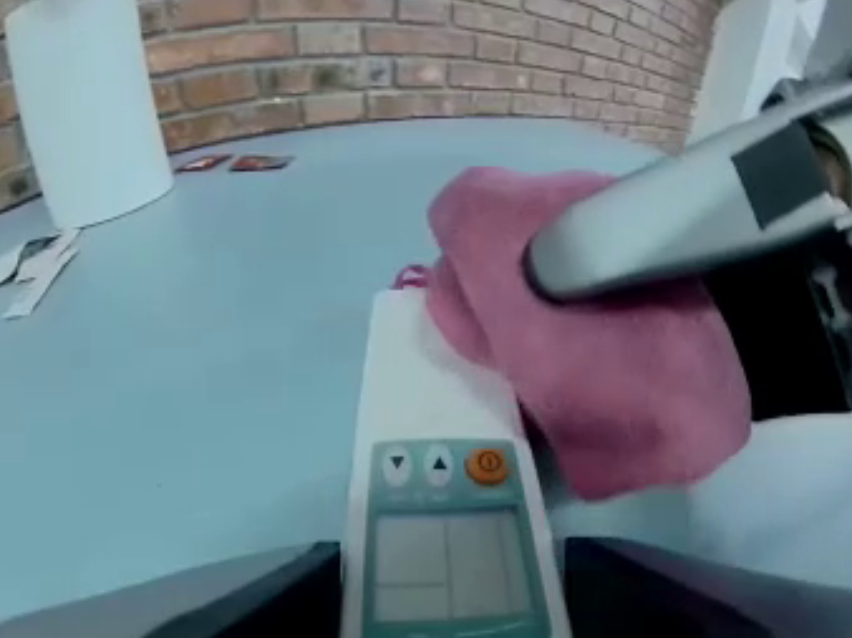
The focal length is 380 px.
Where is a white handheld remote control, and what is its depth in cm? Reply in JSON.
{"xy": [452, 586], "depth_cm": 8.1}
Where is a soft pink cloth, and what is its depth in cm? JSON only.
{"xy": [631, 384], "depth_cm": 9.6}
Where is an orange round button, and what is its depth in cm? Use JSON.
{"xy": [485, 465], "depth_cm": 9.9}
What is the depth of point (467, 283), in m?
0.116
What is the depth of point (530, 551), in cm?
8.7
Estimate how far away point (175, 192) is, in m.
0.328
